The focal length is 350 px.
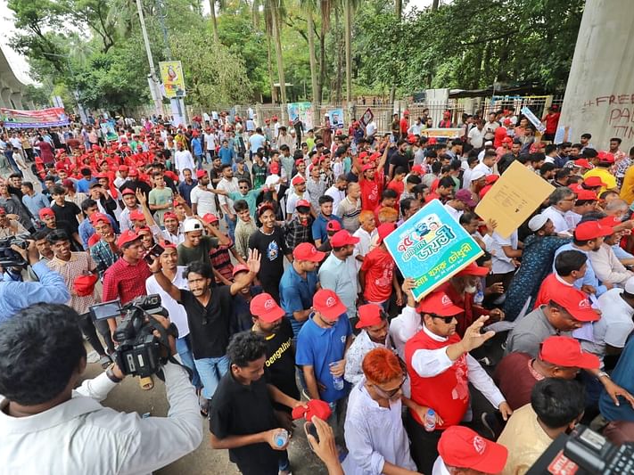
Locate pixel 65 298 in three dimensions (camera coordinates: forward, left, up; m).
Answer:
(2.89, 2.15, -0.52)

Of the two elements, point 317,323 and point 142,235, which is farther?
point 142,235

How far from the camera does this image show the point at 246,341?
2.15m

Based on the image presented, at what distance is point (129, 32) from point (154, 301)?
4291 cm

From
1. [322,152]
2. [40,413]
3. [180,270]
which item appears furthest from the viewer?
[322,152]

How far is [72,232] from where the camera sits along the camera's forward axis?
5.80m

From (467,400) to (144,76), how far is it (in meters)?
42.0

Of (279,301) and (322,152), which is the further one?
(322,152)

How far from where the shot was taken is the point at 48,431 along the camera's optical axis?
1.23 meters

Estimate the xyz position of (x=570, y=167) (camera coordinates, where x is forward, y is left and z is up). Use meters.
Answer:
(6.86, -4.90, 1.37)

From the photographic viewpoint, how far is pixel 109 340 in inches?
82.2

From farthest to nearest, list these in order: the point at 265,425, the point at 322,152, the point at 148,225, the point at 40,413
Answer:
the point at 322,152 → the point at 148,225 → the point at 265,425 → the point at 40,413

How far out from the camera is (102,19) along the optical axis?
38.2 metres

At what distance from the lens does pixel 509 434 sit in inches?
82.0

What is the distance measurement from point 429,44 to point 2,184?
57.4 ft

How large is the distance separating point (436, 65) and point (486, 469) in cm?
1938

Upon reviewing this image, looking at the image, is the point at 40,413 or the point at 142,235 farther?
the point at 142,235

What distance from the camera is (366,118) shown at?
12403 millimetres

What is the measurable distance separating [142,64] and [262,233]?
124 ft

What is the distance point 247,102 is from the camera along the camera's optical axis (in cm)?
3042

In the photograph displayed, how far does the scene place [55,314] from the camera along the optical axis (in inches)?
53.1

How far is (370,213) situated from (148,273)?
282cm

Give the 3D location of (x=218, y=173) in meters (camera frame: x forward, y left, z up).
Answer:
(8.22, 2.36, 1.54)
